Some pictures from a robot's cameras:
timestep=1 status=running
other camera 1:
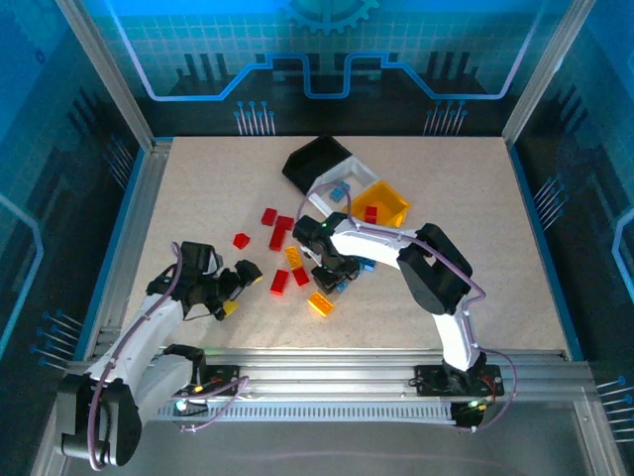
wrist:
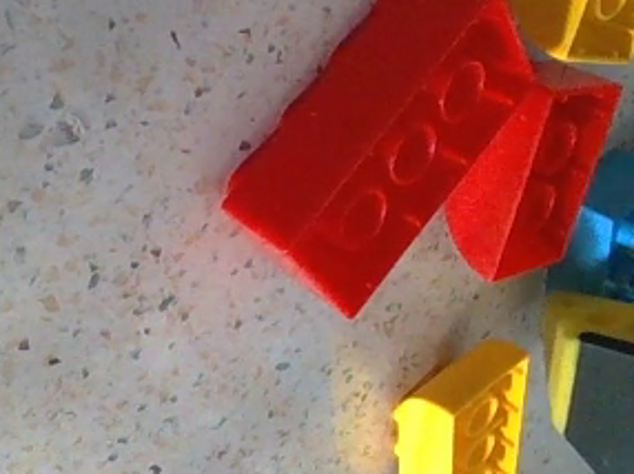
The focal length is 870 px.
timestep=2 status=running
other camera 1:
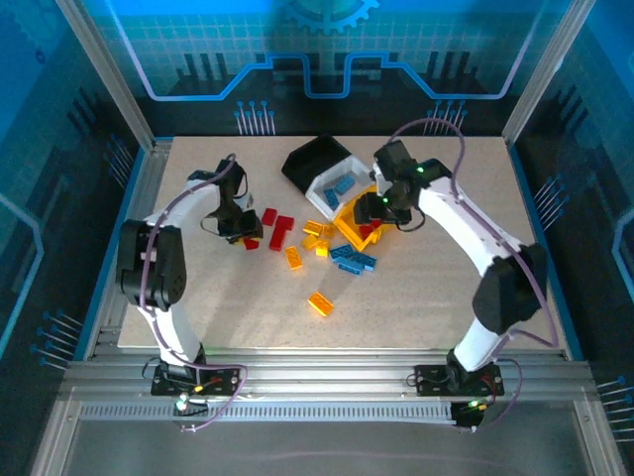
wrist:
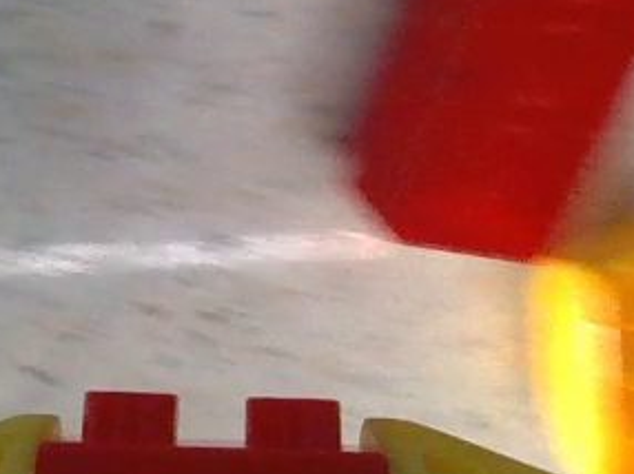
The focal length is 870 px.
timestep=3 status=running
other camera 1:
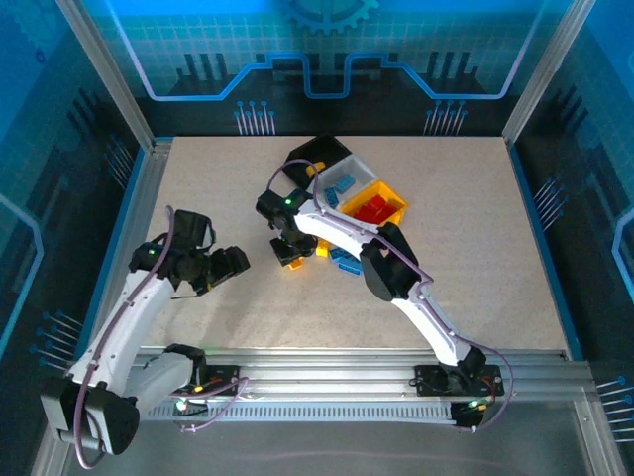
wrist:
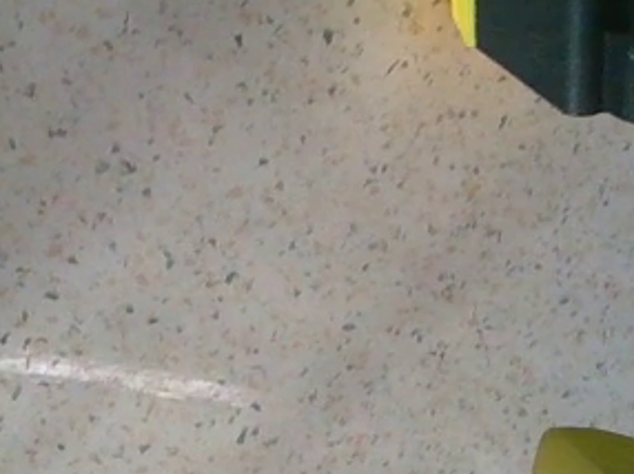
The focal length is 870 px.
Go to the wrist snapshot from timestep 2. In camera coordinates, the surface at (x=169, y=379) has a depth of 16 cm.
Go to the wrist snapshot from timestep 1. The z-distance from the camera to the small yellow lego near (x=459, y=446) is 25 cm.
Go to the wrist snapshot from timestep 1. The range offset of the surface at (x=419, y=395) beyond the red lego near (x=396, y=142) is 8 cm.
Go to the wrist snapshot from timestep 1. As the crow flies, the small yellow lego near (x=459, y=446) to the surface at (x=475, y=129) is 10 cm.
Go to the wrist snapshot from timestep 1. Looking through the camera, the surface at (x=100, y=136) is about 14 cm away.
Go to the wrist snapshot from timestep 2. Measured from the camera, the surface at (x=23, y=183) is 13 cm away.
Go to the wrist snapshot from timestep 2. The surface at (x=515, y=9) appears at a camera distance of 12 cm.
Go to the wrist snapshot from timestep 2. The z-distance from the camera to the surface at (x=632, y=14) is 13 cm.
